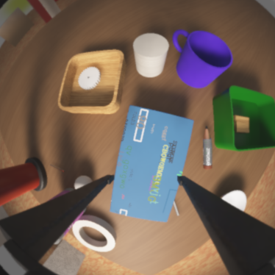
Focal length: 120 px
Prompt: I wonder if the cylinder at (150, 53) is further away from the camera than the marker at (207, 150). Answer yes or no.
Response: No.

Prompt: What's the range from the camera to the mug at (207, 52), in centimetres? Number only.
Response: 18.7

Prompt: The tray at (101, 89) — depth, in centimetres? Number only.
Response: 23.6

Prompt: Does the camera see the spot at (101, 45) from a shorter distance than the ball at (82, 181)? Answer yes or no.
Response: No.

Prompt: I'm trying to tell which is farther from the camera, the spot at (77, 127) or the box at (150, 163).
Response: spot at (77, 127)

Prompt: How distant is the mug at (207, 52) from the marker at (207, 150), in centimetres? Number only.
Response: 20.6

